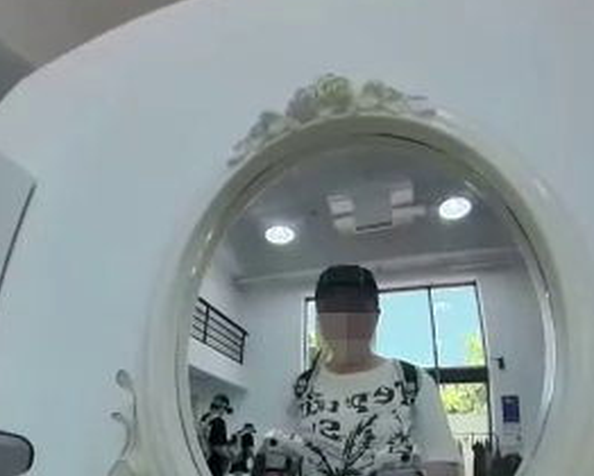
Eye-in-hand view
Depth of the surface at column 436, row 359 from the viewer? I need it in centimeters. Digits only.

37.5

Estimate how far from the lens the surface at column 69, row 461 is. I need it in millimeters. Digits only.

400

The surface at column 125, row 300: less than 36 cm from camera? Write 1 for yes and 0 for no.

0

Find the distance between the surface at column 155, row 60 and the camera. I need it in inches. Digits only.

42.8

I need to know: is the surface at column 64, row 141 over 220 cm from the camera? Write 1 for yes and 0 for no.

0

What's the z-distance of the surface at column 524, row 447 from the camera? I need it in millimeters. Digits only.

276

